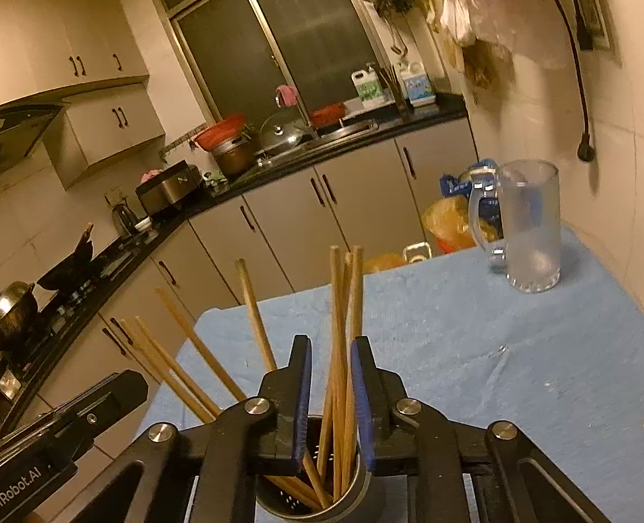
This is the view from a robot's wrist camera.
> In this image, which is closer: the surface at (x=570, y=184) or the surface at (x=439, y=148)?
surface at (x=570, y=184)
> the depth at the surface at (x=382, y=77)? Answer in feet. Just the number.
5
> closest to cam between the surface at (x=256, y=131) and the surface at (x=443, y=333)?
surface at (x=443, y=333)
> Distance between the surface at (x=443, y=333) and the surface at (x=170, y=238) please
Answer in feet. Just the number.
4
> How far from the camera would you say the surface at (x=76, y=114) is? Answer in feet. Just the number.
4
> What's the distance between the surface at (x=439, y=148) and the surface at (x=76, y=114)? Answer in feet. Just the number.
6
